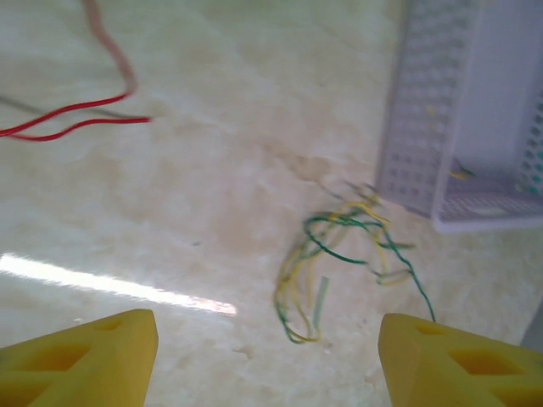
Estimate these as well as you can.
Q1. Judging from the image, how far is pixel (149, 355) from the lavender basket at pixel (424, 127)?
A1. 28.8 centimetres

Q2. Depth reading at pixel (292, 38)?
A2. 27.4 centimetres

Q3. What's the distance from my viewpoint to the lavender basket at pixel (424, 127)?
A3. 29.3 centimetres

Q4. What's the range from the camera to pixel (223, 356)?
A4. 32.3 centimetres

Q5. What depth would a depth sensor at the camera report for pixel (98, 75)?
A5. 22.1 centimetres

